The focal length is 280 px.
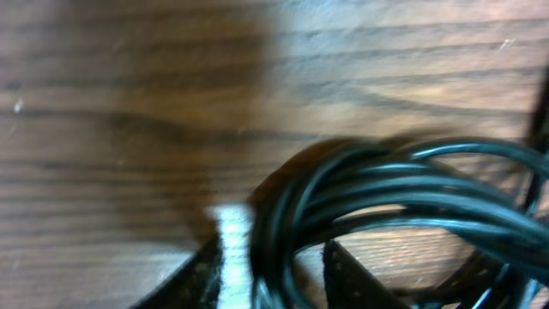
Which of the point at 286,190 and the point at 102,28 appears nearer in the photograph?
the point at 102,28

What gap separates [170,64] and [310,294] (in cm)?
9.4

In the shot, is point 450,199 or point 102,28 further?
point 450,199

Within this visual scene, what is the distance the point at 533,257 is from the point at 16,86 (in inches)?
6.26

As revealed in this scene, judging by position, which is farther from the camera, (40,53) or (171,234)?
(171,234)

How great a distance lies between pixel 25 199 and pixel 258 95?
72mm

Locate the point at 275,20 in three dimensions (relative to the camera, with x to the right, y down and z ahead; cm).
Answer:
(0.0, -3.4, 7.1)

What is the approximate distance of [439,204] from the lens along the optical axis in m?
0.09

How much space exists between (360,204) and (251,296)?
53 millimetres

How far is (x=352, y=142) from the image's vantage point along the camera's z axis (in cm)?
8.8

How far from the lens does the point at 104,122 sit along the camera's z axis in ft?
0.24

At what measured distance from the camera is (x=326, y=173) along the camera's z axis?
3.28 inches

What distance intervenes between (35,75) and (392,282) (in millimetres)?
137

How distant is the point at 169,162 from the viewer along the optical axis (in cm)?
8.0

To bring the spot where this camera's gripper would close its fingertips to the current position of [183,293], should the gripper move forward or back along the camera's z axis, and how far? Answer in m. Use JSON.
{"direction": "back", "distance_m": 0.036}

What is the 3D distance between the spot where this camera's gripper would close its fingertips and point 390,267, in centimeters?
5.1

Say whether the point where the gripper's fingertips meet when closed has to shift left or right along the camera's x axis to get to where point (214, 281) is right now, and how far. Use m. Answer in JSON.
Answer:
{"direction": "left", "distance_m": 0.017}

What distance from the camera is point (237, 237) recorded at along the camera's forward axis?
0.09m

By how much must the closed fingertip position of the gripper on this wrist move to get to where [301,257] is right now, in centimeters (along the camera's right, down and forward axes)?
(1.0, 0.3, 0.4)

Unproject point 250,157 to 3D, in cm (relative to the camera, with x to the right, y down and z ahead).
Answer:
(-0.8, 0.1, 8.4)

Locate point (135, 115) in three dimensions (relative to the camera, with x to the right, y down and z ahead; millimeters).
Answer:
(-37, -11, 74)

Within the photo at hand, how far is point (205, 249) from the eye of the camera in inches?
3.24

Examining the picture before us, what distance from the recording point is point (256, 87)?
0.250 ft

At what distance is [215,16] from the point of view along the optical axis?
0.07 meters
